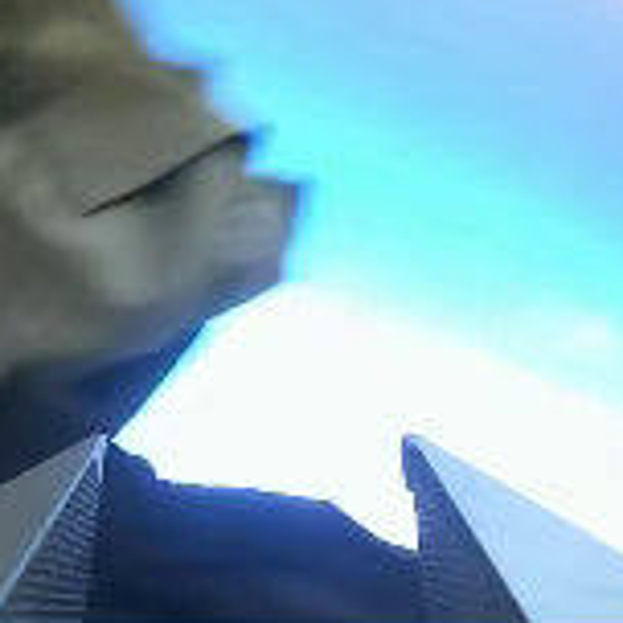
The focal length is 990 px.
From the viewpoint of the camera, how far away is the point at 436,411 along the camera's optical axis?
21.78 inches

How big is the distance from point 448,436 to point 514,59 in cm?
27.4

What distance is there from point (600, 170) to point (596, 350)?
12.6 cm

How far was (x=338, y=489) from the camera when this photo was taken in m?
0.523

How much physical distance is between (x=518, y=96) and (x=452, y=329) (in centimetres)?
17.9

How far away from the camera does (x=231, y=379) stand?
0.528 m

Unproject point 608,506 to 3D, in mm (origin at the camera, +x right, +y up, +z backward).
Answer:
(163, -107, -555)

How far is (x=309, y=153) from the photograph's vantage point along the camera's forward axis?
60.0cm

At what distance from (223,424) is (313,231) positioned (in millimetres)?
130

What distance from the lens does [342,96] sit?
0.626 m

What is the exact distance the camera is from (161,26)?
619mm

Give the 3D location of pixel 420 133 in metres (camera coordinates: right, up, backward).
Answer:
(0.068, 0.113, -0.626)

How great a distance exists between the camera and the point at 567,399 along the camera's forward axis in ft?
1.890

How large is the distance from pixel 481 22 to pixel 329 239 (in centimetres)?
21.3

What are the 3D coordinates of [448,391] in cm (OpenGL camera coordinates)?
(7.7, -4.5, -56.0)

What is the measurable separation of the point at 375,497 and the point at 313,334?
0.096 m

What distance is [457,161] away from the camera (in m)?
0.623

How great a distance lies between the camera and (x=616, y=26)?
0.700 m
